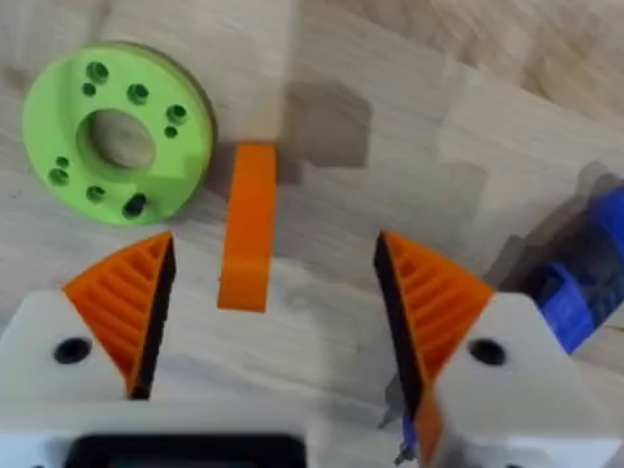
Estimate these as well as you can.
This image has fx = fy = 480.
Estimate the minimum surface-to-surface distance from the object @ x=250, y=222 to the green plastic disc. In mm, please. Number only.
12

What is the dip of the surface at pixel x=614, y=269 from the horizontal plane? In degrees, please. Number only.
17

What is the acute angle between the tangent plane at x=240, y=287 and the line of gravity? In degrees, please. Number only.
81

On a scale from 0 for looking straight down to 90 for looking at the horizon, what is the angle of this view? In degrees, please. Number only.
30

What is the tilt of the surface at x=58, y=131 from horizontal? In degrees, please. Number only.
4

